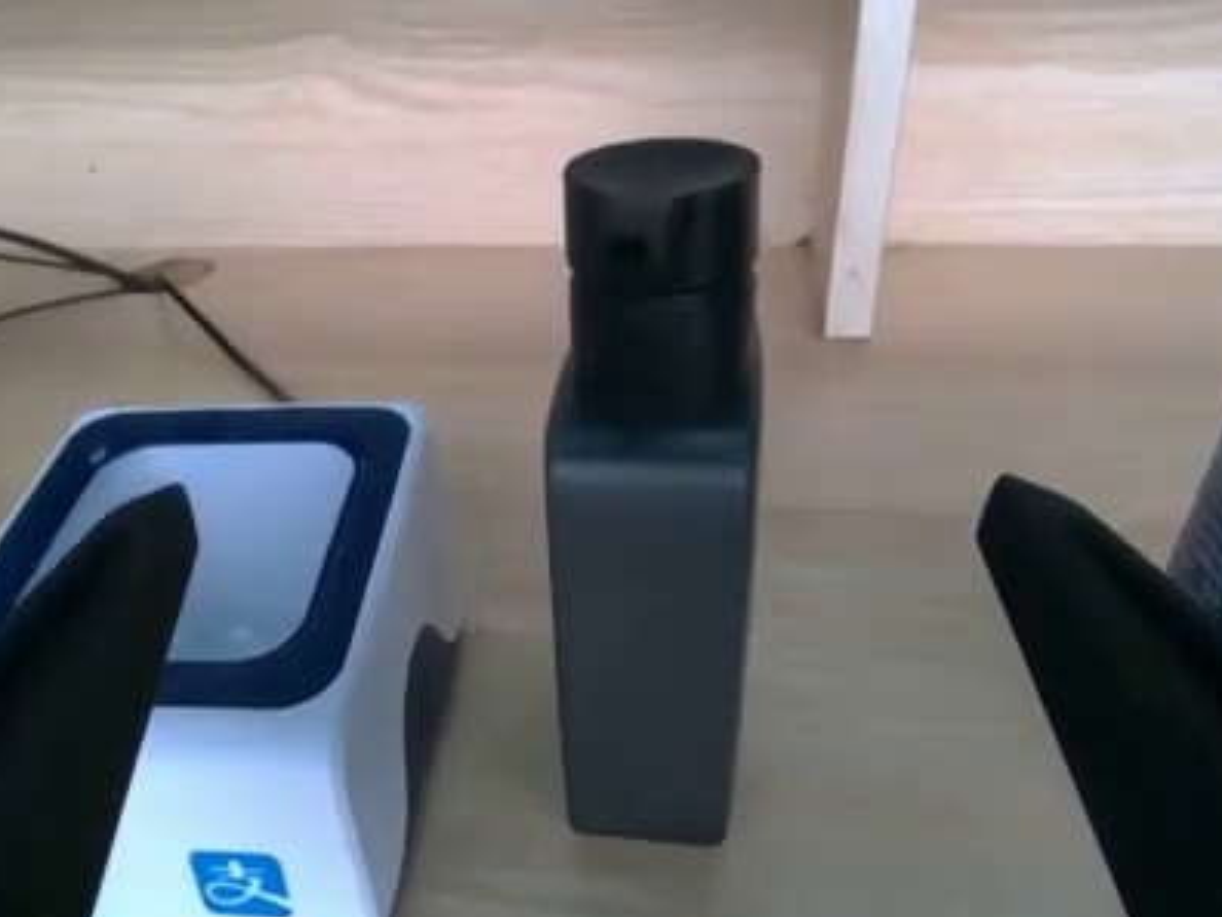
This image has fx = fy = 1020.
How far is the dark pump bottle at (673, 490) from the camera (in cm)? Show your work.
Real span ≈ 3.3 cm
Endpoints: (547, 484), (754, 495)
Span in pixels = √((754 - 547)² + (495 - 484)²) = 207 px
Depth = focal length × real span / span in pixels = 1020 × 3.3 / 207 = 16.3 cm
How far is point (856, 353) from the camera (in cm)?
38.4
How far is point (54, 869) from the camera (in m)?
0.08
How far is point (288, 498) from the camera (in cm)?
22.6
